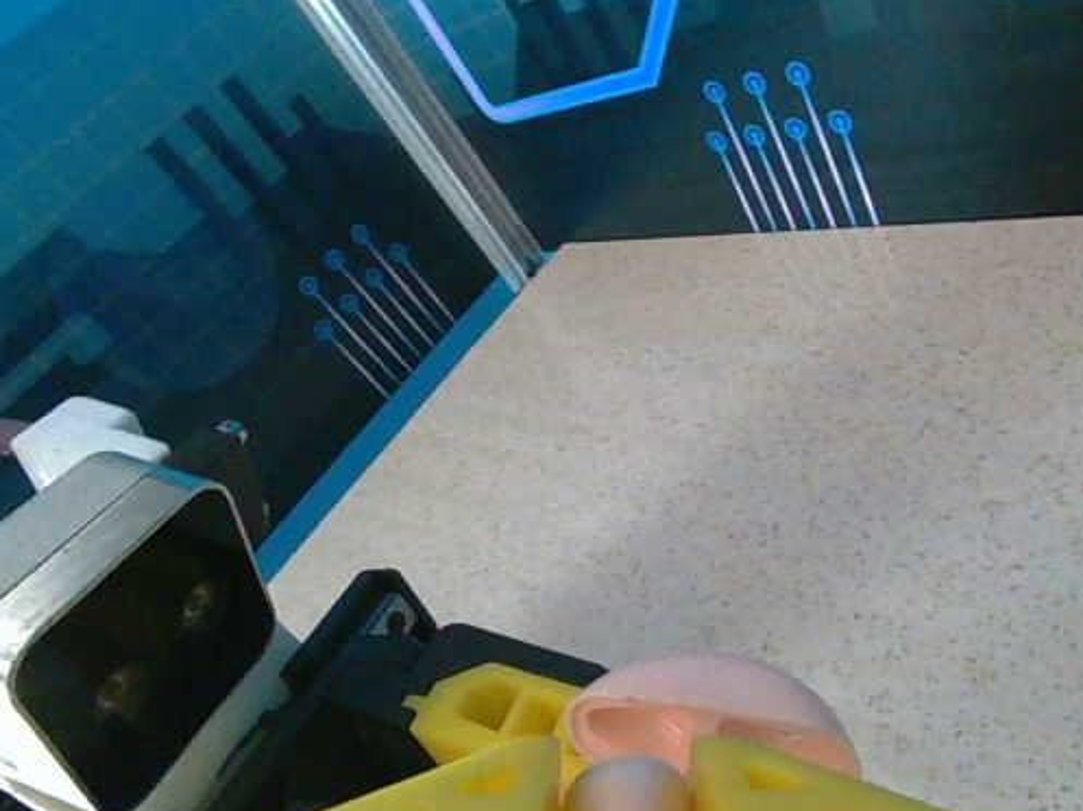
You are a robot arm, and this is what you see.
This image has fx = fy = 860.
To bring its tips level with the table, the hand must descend 274 mm.
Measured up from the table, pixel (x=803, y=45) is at 142 mm.
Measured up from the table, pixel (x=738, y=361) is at 0 mm.
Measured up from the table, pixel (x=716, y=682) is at 244 mm.
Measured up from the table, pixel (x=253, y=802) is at 254 mm.
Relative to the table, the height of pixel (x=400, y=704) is 247 mm.
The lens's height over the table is 352 mm.
